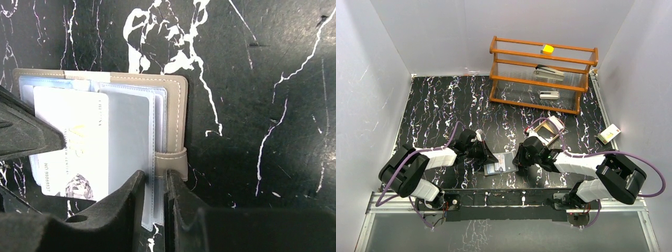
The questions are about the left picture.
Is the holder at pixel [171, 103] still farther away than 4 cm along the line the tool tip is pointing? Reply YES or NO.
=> NO
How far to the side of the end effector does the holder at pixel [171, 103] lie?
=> 1.2 cm to the right
